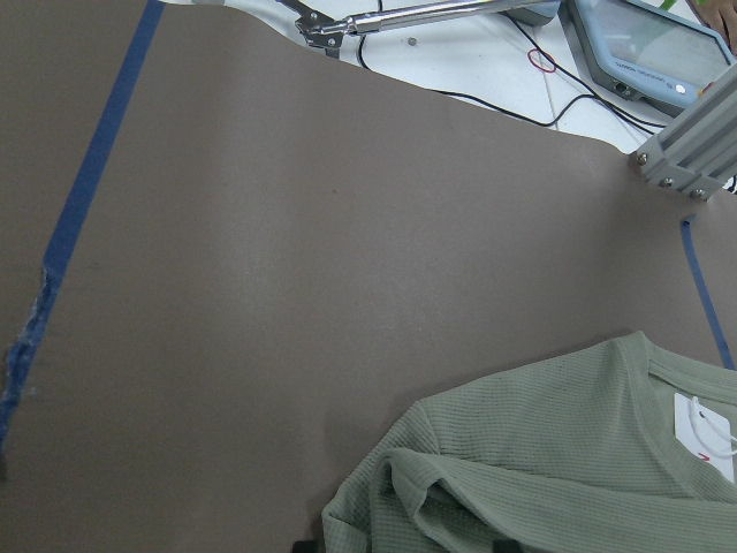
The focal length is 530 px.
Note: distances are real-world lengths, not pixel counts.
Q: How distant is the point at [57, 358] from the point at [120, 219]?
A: 71 mm
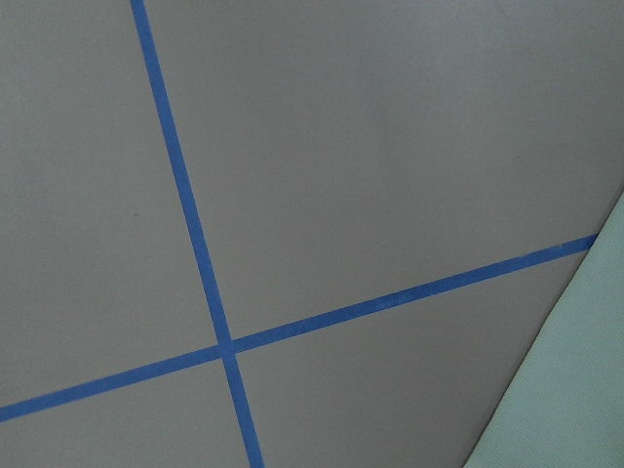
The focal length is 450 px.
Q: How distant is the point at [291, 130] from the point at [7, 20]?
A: 236 mm
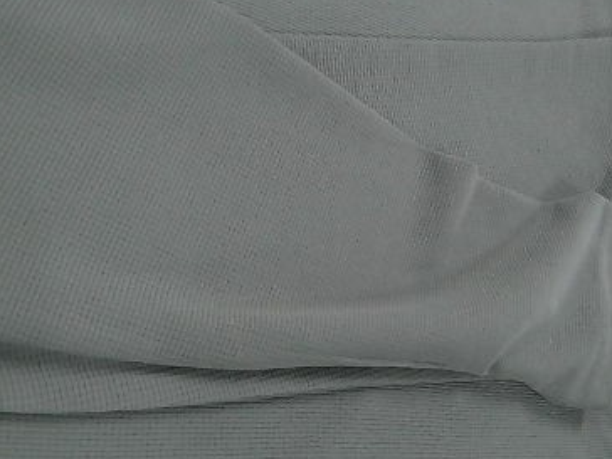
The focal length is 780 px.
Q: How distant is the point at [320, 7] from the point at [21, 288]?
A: 183 mm
